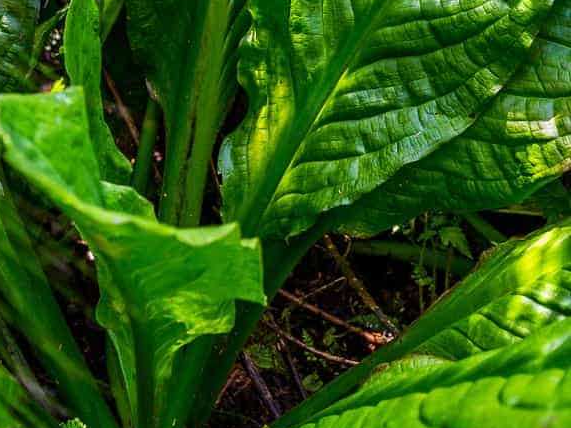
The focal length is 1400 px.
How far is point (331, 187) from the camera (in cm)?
121.9
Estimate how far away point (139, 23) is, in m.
1.326
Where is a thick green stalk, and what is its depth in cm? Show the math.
Location: (146, 147)
Endpoints: (140, 194), (154, 99)
Size in the image = sqrt((154 - 140)^2 + (194 - 99)^2) = 96 px
Actual size ≈ 9.7 cm
Distance from the camera = focal length * actual size / size in the image = 1400 * 9.7 / 96 = 141.5 cm
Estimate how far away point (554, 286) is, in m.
1.085
